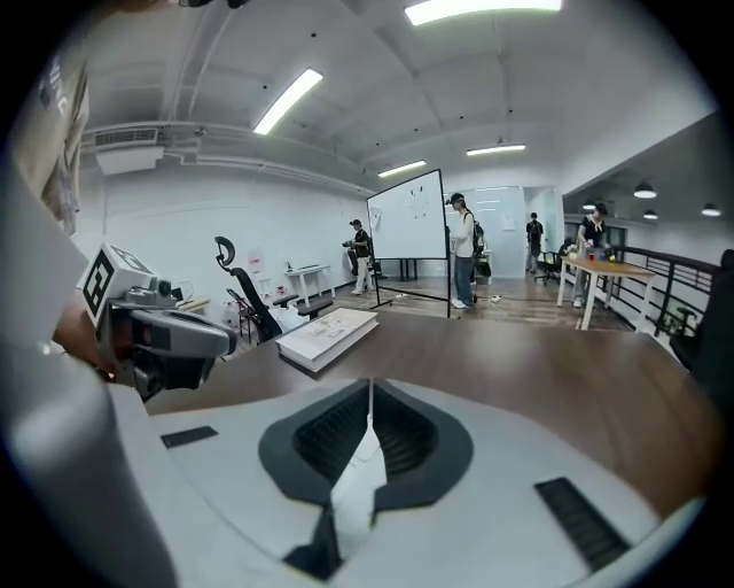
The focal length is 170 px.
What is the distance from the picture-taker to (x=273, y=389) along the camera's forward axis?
299 millimetres

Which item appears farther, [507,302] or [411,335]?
[507,302]

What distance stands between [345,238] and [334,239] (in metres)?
0.45

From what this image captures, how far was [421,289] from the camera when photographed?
3739 millimetres

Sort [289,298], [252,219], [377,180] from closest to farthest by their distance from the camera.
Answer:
[289,298] < [252,219] < [377,180]

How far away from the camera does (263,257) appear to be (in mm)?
2956

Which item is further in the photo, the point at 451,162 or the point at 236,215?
the point at 451,162

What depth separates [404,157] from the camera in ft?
13.95

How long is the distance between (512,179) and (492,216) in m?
1.08

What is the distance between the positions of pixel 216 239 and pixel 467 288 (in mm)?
2734

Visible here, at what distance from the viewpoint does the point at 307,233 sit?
12.329ft

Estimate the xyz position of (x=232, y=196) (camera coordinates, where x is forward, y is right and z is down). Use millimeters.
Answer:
(2379, -2496, -1768)

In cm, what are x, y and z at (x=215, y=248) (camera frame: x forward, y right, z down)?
(226.6, -260.1, -77.6)

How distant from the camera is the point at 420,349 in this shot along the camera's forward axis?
1.285ft

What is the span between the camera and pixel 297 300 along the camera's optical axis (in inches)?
140.59

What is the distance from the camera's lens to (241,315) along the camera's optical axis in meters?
2.13

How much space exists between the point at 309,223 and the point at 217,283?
92.34 inches

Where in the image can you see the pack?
(353, 484)
